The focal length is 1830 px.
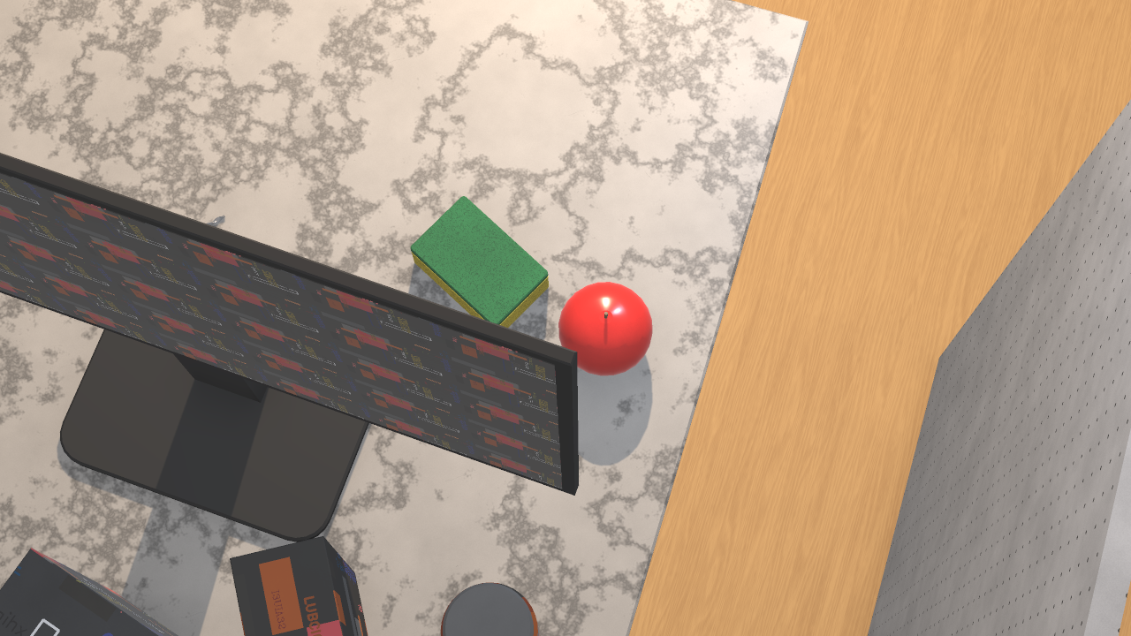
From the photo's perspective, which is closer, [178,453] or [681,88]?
[178,453]

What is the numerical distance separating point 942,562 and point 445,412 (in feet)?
2.594

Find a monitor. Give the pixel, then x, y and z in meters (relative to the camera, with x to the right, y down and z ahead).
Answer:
[272,344], at (-0.178, 0.016, 1.109)

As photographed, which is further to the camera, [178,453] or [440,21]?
[440,21]

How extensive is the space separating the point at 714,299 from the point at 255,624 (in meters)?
0.452

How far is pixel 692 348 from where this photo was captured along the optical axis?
1415 millimetres

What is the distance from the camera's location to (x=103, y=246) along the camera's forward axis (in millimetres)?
1017

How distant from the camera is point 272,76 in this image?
1.480 meters

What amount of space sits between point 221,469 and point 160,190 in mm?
237

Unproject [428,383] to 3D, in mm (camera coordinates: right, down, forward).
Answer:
(-79, 38, 1057)

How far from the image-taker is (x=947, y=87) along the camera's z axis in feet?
7.762

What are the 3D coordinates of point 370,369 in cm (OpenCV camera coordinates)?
(-11.5, 3.1, 107.8)

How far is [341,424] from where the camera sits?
4.562 feet

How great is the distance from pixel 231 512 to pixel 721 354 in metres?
1.007

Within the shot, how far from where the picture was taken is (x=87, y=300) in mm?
1191

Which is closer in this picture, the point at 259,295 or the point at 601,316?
the point at 259,295

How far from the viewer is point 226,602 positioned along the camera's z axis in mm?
1364

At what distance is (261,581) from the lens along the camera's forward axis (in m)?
1.193
